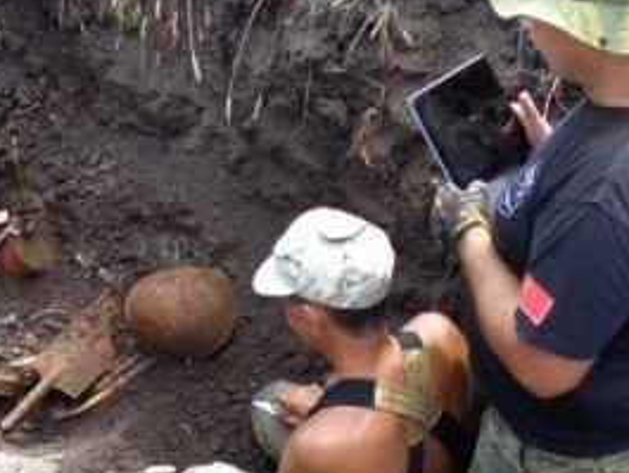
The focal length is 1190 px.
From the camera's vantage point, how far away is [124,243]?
4.43 meters

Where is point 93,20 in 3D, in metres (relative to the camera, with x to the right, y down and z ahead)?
(-0.82, -0.80, 4.42)

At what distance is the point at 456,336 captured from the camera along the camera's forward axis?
3241 mm

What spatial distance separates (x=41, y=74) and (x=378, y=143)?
155cm

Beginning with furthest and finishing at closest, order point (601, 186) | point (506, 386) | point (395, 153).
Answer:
point (395, 153) → point (506, 386) → point (601, 186)

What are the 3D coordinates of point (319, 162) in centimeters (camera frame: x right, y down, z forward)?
(2, -25, 402)

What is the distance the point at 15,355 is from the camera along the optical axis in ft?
13.9

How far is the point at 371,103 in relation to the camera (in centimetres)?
385

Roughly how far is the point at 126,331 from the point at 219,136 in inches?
30.2

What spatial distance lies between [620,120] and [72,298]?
2649mm

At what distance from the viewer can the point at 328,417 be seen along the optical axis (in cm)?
295

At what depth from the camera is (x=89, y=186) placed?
4497 mm

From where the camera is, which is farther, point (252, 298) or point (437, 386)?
point (252, 298)

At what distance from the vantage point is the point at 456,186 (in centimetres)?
296

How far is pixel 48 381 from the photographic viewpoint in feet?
13.4

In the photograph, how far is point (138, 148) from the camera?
14.6 feet

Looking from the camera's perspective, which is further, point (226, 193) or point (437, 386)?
point (226, 193)

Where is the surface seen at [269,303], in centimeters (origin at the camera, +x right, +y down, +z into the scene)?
(-16, 23, 424)

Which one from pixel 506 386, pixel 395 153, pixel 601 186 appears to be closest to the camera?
pixel 601 186

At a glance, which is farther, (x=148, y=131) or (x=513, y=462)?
(x=148, y=131)

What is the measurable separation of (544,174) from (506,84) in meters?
1.29

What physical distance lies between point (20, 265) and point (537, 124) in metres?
2.26

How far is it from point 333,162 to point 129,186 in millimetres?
865
